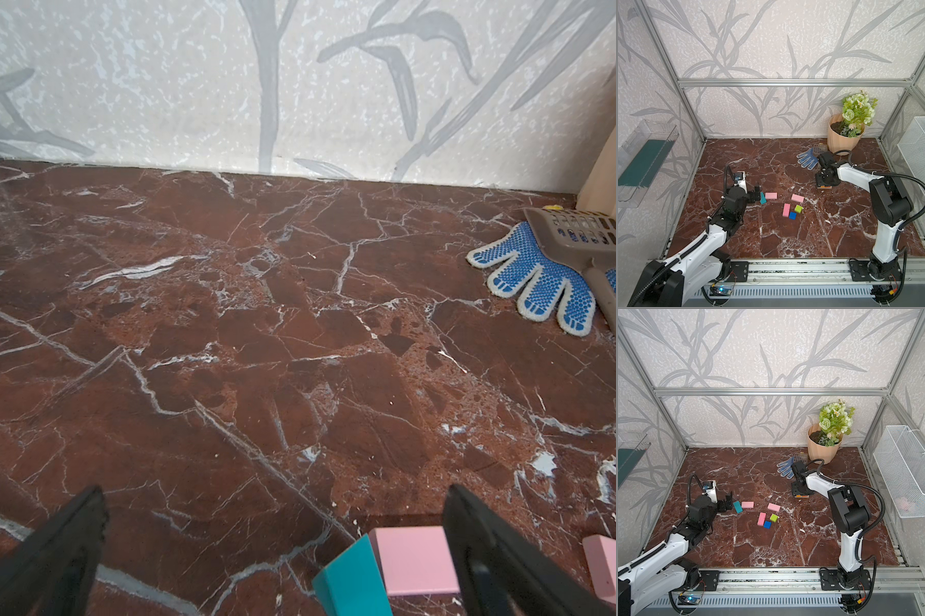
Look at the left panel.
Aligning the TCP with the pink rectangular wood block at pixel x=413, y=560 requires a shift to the right.
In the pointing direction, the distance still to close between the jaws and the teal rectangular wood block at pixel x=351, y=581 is 3.6 cm.
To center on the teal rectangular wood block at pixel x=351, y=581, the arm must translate right.
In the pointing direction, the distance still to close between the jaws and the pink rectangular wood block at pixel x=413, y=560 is 5.3 cm.
